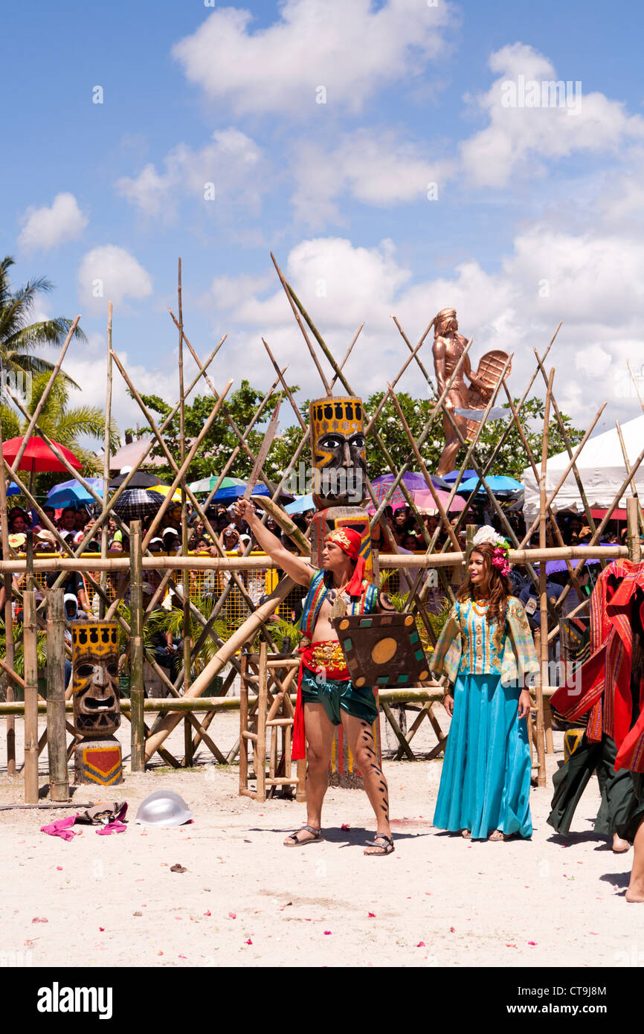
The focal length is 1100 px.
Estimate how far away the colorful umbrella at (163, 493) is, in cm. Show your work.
Opposite edges: (147, 489), (181, 502)
True size ≈ 44.2 cm
Size in pixels = sqrt((181 - 147)^2 + (502 - 489)^2) = 36 px
Depth = focal length * true size / size in pixels = 1100 * 44.2 / 36 = 1350.6 cm
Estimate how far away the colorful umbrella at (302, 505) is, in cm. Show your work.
Opposite edges: (285, 509), (313, 501)
True size ≈ 35.0 cm
Size in pixels = sqrt((313 - 285)^2 + (509 - 501)^2) = 29 px
Depth = focal length * true size / size in pixels = 1100 * 35.0 / 29 = 1327.6 cm
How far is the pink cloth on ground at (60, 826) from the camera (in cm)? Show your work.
Opposite edges: (40, 830), (76, 819)
True size ≈ 19.9 cm
Size in pixels = sqrt((76 - 40)^2 + (830 - 819)^2) = 38 px
Depth = focal length * true size / size in pixels = 1100 * 19.9 / 38 = 576.1 cm
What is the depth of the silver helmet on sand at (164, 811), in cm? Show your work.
Opposite edges: (136, 814), (192, 814)
True size ≈ 31.5 cm
Size in pixels = 192 - 136 = 56 px
Depth = focal length * true size / size in pixels = 1100 * 31.5 / 56 = 618.8 cm
